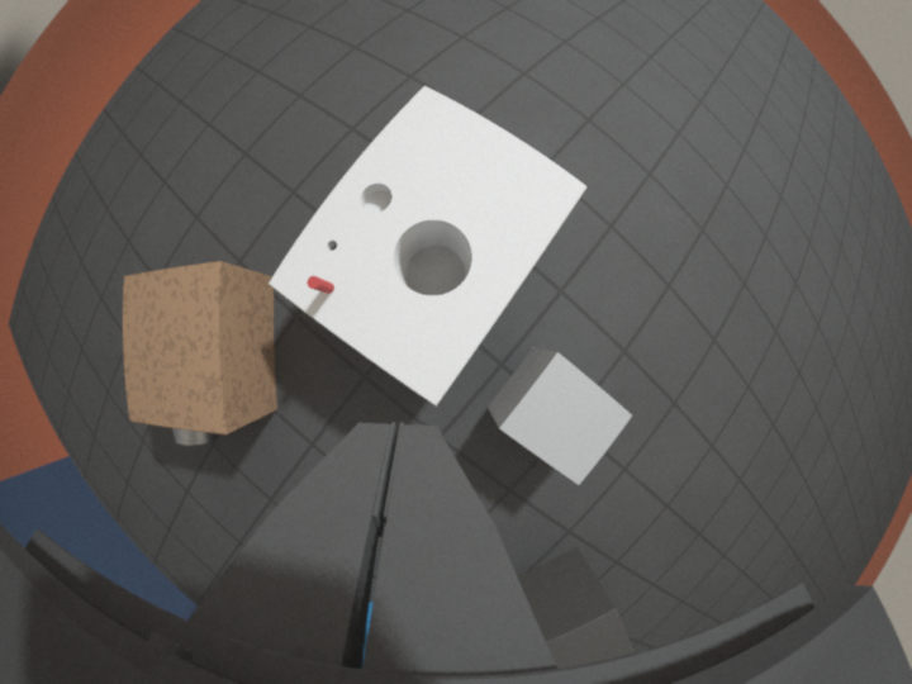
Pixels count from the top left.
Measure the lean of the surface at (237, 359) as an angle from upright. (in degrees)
approx. 0 degrees
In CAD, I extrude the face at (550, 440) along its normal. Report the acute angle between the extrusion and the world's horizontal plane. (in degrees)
approx. 90 degrees
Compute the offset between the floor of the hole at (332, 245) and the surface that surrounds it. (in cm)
approx. 0.7 cm
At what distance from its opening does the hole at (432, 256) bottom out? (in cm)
approx. 4.1 cm
